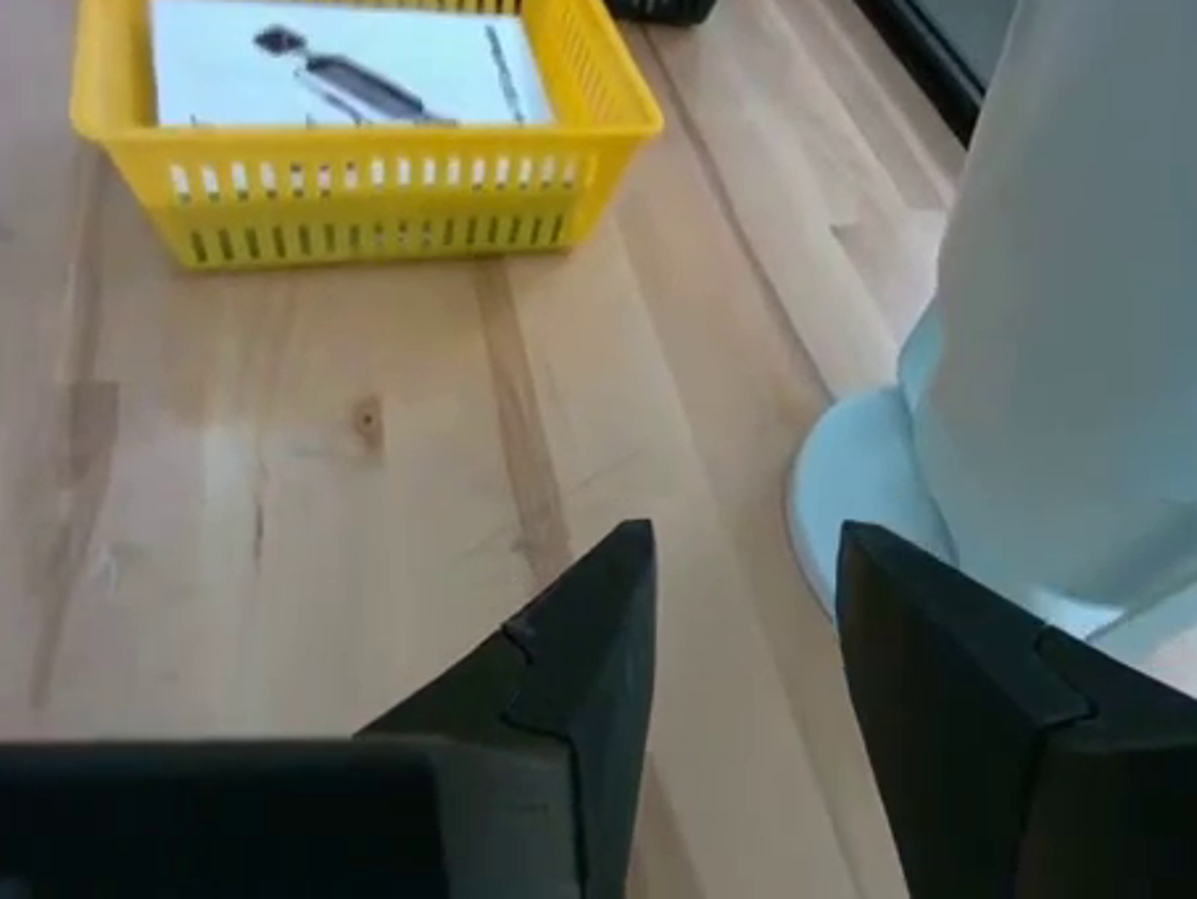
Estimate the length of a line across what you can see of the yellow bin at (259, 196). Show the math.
Actual size ≈ 15.1 cm
Opposite edges: (72, 109), (657, 109)
Size in the image = 657 − 72 = 585 px
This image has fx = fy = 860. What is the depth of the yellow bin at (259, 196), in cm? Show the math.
Distance = focal length × actual size ÷ size in the image = 860 × 15.1 ÷ 585 = 22.2 cm
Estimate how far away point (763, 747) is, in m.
0.206
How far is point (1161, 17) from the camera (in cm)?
10.9
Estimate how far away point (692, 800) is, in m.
0.195
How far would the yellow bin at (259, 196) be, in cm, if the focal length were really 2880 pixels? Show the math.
Distance = focal length × actual size ÷ size in the image = 2880 × 15.1 ÷ 585 = 74.3 cm
